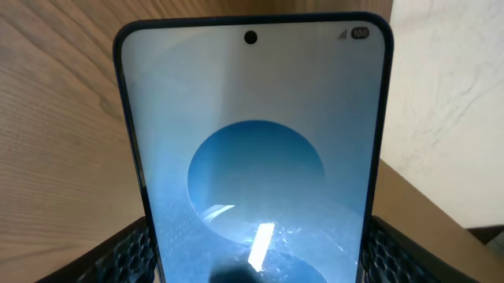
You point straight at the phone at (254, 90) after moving 0.1 cm right and 5.3 cm up.
